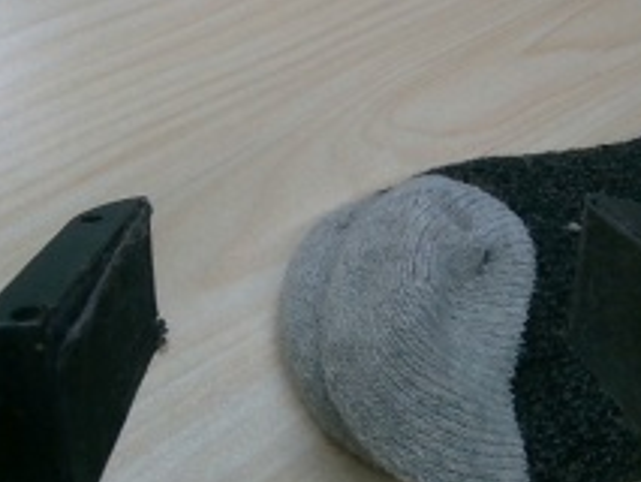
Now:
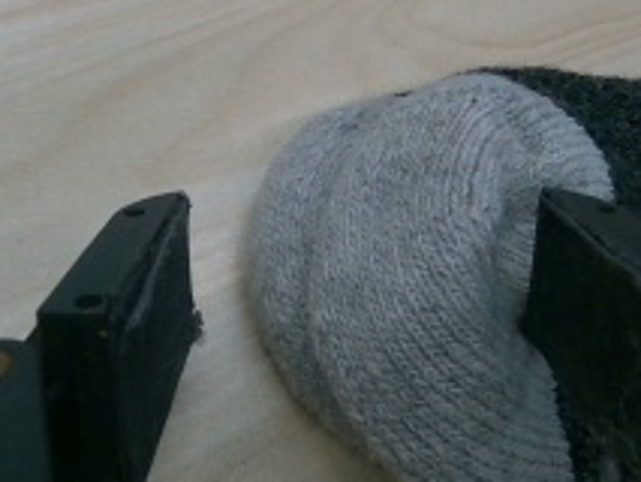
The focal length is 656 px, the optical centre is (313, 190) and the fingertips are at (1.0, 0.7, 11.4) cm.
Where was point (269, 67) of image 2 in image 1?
[282, 183]
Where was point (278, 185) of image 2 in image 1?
[294, 278]
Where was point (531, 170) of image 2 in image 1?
[464, 243]
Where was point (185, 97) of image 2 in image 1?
[222, 217]
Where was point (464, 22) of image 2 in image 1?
[436, 117]
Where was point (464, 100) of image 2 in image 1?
[409, 202]
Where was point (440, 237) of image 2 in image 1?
[396, 304]
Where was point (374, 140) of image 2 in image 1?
[354, 239]
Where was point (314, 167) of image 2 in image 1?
[318, 262]
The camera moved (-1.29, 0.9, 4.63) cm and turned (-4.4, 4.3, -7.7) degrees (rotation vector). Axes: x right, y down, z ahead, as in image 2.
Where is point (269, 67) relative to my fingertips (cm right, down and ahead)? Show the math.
In image 1: (282, 183)
Lens distortion: small
Corrected for the turn = (282, 183) rotated by (4.4, -4.3, 7.7) degrees = (237, 125)
Shift in y = 125 - 67 = 58 px
Pixels from centre = 125 - 190 = -65 px
Depth = (focal length × move down - pixels from centre × move ahead) / shift = (656 × 0.9 - (-65) × 4.63) / 58 = (590.4 - (-300.95)) / 58 = 891.35 / 58 = 15.4 cm
Right of the camera = (x - centre x) × depth / focal length = (269 - 313) × 15.4 / 656 = -1.0 cm
Down from the camera = (y - centre y) × depth / focal length = (67 - 190) × 15.4 / 656 = -2.9 cm
From the fingertips = (right, down, depth) - fingertips = (-1.0, -2.9, 15.4) - (1.0, 0.7, 11.4) = (-2.0, -3.6, 4.0) cm
Between the fingers? no
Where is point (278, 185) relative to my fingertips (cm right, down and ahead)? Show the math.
In image 1: (294, 278)
Lens distortion: small
Corrected for the turn = (294, 278) rotated by (4.4, -4.3, 7.7) degrees = (237, 221)
Shift in x = 237 - 278 = -41 px
Pixels from centre = 237 - 313 = -76 px
Depth = (focal length × move right - pixels from centre × move ahead) / shift = (656 × (-1.29) - (-76) × 4.63) / (-41) = (-846.24 - (-351.88)) / (-41) = -494.36 / (-41) = 12.1 cm
Right of the camera = (x - centre x) × depth / focal length = (278 - 313) × 12.1 / 656 = -0.6 cm
Down from the camera = (y - centre y) × depth / focal length = (185 - 190) × 12.1 / 656 = -0.1 cm
From the fingertips = (right, down, depth) - fingertips = (-0.6, -0.1, 12.1) - (1.0, 0.7, 11.4) = (-1.6, -0.8, 0.7) cm
Between the fingers? maybe
